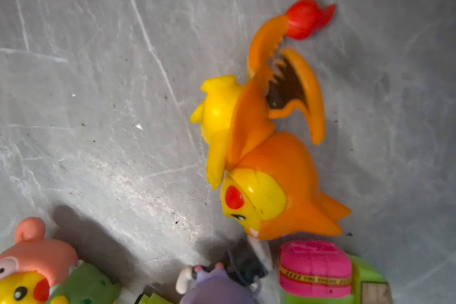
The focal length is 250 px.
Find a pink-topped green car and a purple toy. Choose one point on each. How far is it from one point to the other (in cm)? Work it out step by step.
Pink-topped green car: at (337, 295), depth ≈ 10.0 cm
Purple toy: at (218, 301), depth ≈ 9.4 cm
Offset across the image ≈ 4.8 cm
Depth offset = 10.0 - 9.4 = 0.6 cm
Distance = sqrt(offset across the image^2 + depth offset^2) = sqrt(4.8^2 + 0.6^2) = 4.8 cm
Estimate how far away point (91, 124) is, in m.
0.124
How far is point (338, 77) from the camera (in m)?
0.106
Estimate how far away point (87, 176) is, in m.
0.130
